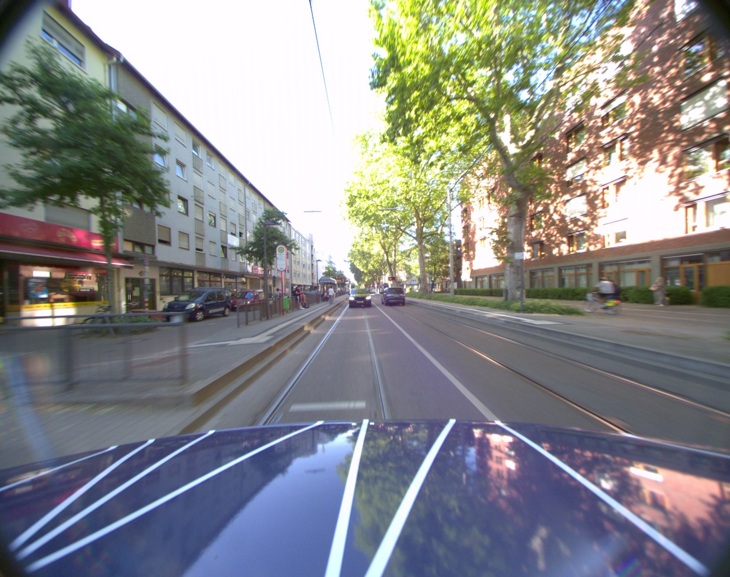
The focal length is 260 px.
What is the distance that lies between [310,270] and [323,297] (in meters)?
40.0

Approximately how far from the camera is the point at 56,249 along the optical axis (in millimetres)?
10698

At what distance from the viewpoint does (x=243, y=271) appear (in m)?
29.9

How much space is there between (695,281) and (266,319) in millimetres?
23905

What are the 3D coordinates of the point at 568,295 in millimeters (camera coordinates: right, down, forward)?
(16753, 374, 21220)

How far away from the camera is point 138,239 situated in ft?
52.1

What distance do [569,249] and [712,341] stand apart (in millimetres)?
20809

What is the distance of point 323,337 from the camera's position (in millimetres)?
9299

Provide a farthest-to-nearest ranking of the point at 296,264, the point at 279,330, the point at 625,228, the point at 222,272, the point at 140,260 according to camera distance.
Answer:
the point at 296,264, the point at 222,272, the point at 625,228, the point at 140,260, the point at 279,330

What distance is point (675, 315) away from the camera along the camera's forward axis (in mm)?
11651

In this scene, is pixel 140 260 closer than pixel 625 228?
Yes

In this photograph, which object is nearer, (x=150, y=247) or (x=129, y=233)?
(x=129, y=233)

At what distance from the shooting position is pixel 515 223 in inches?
528

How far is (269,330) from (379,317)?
7555 millimetres

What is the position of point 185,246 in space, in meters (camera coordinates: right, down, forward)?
(-14.32, -3.53, 20.29)

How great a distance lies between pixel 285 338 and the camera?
7.44 metres

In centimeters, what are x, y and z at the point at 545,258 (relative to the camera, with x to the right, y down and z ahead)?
(1848, -337, 2651)

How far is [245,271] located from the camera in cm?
3043

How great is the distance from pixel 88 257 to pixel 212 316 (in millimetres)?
5943

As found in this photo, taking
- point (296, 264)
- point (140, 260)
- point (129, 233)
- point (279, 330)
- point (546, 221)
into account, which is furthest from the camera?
point (296, 264)

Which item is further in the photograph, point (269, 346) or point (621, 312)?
point (621, 312)

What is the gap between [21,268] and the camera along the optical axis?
1039 centimetres

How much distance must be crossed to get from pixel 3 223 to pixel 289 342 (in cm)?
1181
